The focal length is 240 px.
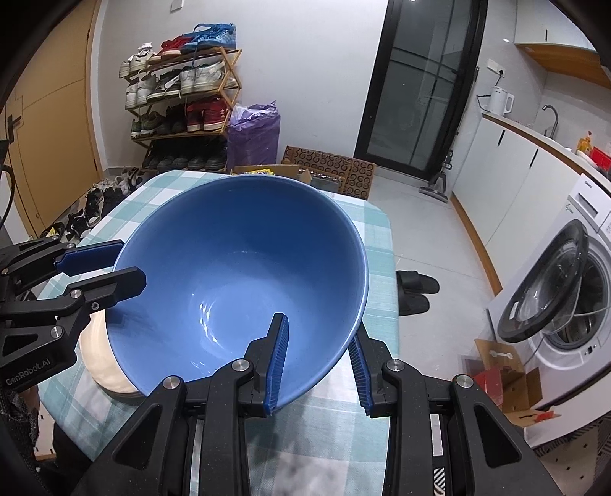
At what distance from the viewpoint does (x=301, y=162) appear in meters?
1.160

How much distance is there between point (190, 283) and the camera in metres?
0.175

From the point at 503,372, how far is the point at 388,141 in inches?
68.99

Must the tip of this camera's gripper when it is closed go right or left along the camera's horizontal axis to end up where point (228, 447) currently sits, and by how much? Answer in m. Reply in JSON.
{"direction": "left", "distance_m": 0.023}

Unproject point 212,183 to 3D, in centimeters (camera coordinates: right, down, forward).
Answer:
(-8.4, -6.4, 16.7)

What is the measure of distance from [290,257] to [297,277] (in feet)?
0.059

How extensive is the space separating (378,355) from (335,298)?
0.060 meters

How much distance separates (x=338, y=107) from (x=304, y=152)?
1.005 feet

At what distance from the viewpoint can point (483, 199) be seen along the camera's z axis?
1.268 meters

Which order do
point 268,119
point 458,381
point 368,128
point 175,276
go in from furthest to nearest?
point 368,128 > point 268,119 > point 175,276 > point 458,381

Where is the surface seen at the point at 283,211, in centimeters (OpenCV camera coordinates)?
(-2.6, -4.0, 17.7)

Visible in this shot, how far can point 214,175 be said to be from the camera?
58.0 centimetres

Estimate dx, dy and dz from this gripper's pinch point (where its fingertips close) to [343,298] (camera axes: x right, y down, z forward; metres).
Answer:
(0.014, -0.016, 0.004)

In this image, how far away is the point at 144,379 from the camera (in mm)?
87

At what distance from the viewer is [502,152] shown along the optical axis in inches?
40.52

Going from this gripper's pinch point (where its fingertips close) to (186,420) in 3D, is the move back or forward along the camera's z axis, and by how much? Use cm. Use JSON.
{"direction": "back", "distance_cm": 7.2}

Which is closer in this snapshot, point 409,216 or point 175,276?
point 175,276

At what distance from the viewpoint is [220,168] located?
1052mm

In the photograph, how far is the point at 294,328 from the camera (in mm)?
161

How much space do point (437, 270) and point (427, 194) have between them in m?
0.929

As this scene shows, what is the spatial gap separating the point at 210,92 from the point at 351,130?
72.8cm

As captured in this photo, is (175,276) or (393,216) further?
(393,216)

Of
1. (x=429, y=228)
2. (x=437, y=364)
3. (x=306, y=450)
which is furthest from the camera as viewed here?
(x=429, y=228)

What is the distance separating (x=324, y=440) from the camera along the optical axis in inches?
8.15

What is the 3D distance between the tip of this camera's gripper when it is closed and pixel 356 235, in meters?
0.057

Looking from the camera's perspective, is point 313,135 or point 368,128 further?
point 368,128

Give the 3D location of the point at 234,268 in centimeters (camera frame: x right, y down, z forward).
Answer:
(-7.1, 0.4, 19.5)
